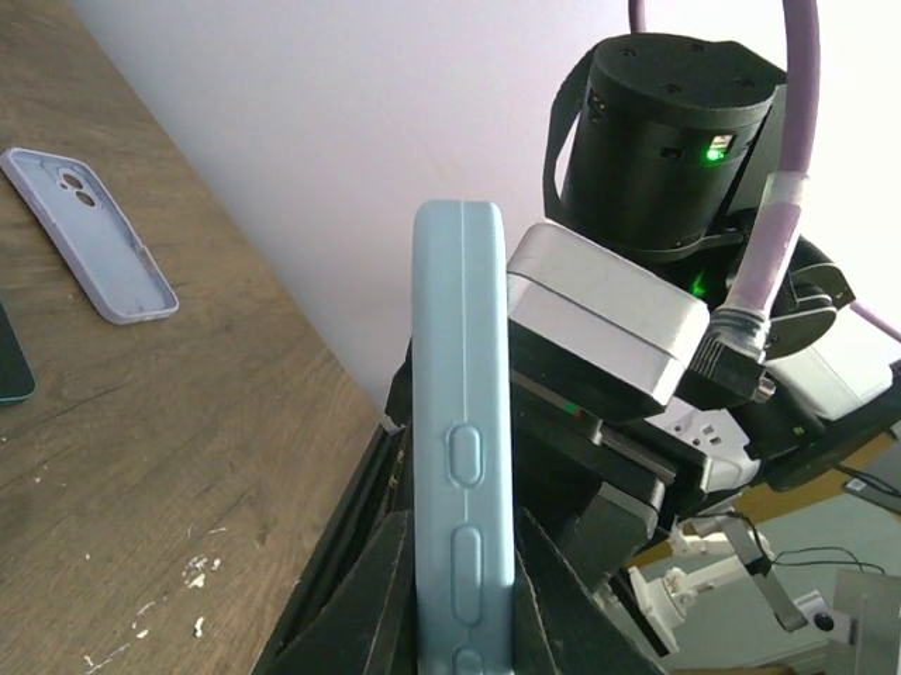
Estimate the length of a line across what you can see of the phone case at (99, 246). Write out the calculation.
True span ≈ 15.7 cm
Opposite edges: (34, 150), (150, 320)
Apparent span = √((150 − 34)² + (320 − 150)²) = 206 px
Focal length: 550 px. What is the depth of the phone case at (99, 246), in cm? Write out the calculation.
Distance from the camera = focal length × true span / apparent span = 550 × 15.7 / 206 = 41.9 cm
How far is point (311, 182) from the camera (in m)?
0.70
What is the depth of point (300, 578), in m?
0.43
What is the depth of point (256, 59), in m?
0.67
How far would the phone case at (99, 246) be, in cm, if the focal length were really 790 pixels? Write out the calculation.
Distance from the camera = focal length × true span / apparent span = 790 × 15.7 / 206 = 60.2 cm
